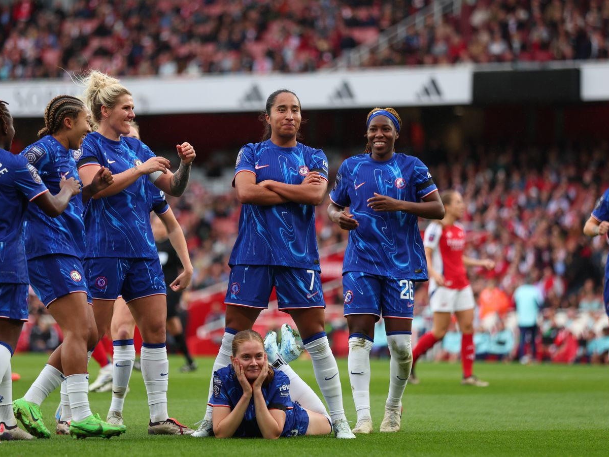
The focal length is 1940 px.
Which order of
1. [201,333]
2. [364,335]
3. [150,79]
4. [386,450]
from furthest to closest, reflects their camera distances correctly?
[150,79], [201,333], [364,335], [386,450]

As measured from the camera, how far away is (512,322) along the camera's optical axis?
39530 mm

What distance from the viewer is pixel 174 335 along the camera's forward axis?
89.7 feet

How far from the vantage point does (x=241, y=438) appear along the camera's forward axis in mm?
12207

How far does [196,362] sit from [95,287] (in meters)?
23.1

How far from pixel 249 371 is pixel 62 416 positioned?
178cm

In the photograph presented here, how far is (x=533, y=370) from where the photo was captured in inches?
1267

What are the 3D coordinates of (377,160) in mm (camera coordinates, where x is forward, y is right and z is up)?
(13938, 524, 491)

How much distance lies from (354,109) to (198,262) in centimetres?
913

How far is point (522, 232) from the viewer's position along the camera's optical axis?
4479 cm

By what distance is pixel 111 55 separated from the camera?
2319 inches

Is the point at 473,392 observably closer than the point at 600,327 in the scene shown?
Yes

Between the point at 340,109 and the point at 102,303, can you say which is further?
the point at 340,109

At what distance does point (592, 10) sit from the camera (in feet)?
162

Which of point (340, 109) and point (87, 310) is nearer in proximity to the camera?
point (87, 310)

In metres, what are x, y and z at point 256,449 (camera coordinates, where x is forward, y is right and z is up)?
(11.03, -0.27, -1.26)

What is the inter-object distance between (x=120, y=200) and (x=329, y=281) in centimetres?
3537

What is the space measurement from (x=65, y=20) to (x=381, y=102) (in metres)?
15.9

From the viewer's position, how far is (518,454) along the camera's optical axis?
37.0ft

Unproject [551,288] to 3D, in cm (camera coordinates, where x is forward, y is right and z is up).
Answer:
(3989, 509, -124)

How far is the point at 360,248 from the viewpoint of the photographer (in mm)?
13561

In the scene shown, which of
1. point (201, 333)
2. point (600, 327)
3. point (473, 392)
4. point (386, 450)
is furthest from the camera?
point (201, 333)

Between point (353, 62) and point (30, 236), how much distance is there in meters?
41.2
